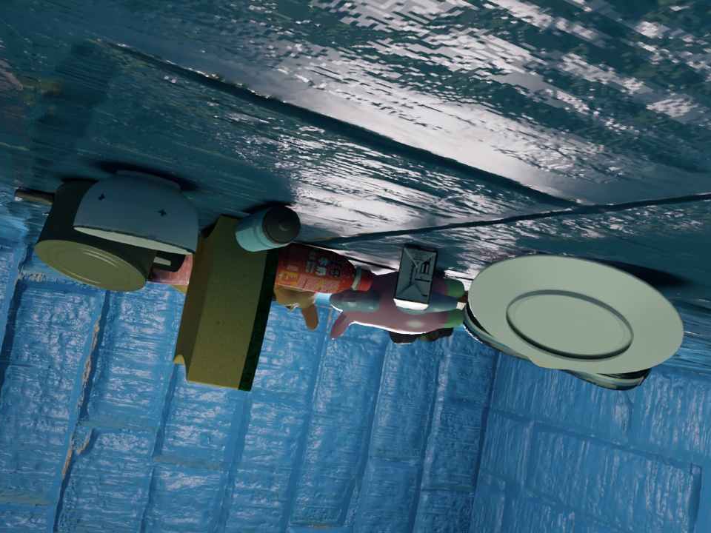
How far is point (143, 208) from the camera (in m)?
0.605
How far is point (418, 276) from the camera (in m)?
0.774
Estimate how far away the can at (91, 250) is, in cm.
76.8
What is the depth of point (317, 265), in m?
0.894
